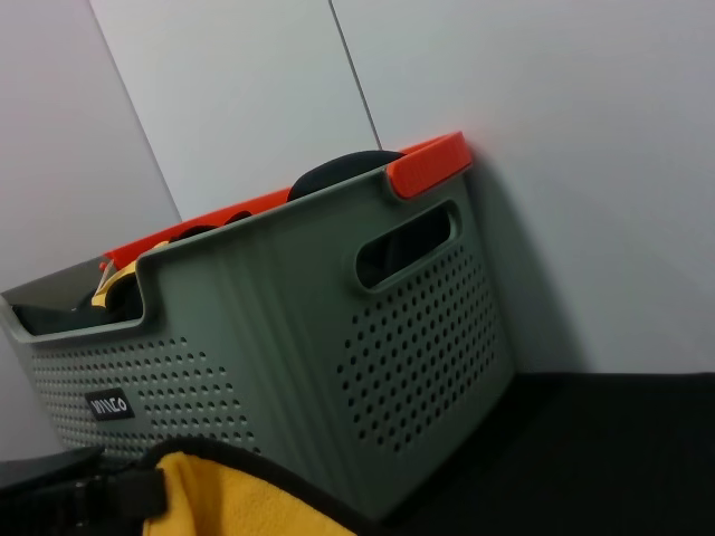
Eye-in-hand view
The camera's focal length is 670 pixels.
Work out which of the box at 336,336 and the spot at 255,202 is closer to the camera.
box at 336,336
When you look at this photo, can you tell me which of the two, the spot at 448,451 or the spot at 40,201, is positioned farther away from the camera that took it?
spot at 40,201
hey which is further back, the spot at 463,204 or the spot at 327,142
spot at 327,142
